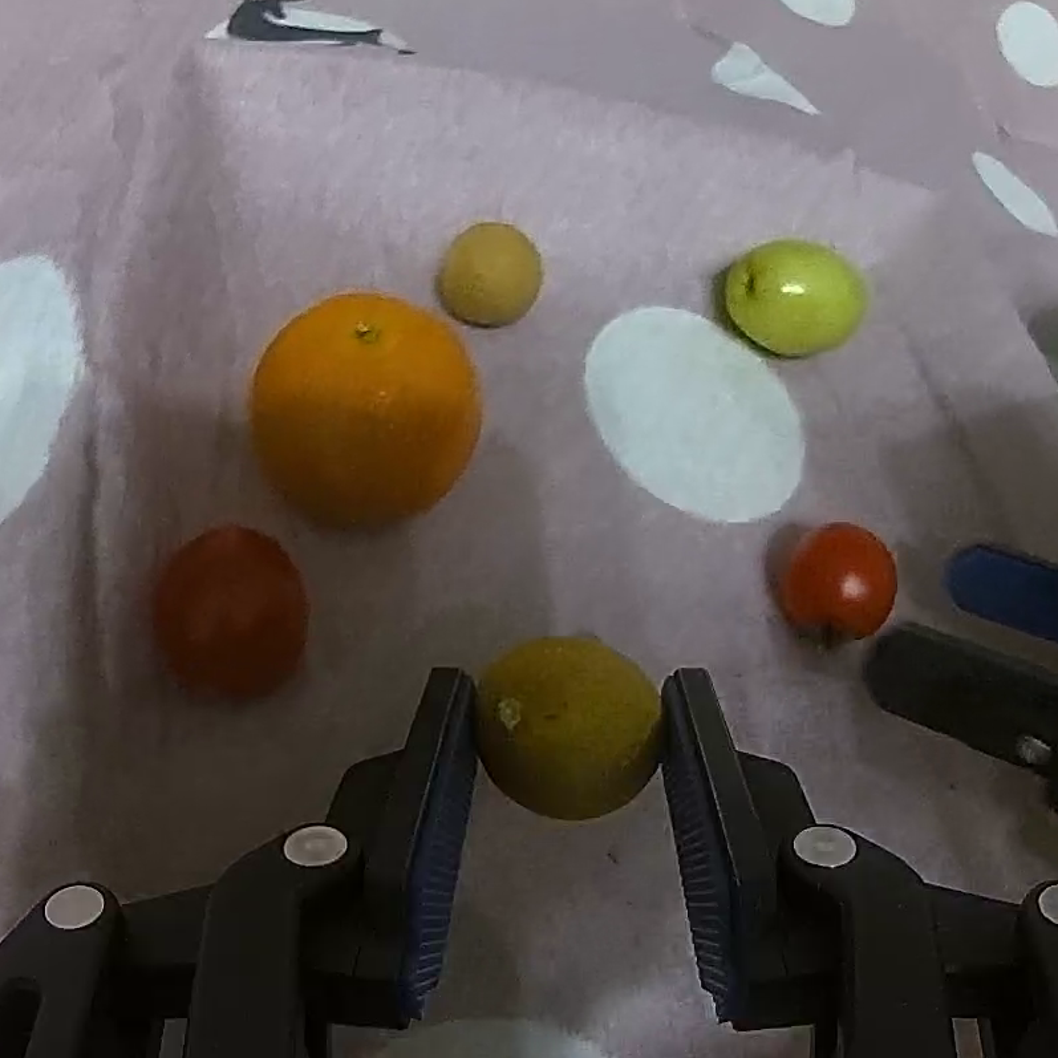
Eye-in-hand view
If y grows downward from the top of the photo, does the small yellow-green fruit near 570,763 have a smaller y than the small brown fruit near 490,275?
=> No.
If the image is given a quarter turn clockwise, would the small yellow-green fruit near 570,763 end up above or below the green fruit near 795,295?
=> Above.
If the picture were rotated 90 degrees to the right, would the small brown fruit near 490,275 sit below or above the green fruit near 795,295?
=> Above.
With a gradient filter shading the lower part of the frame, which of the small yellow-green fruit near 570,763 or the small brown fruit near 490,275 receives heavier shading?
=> The small yellow-green fruit.
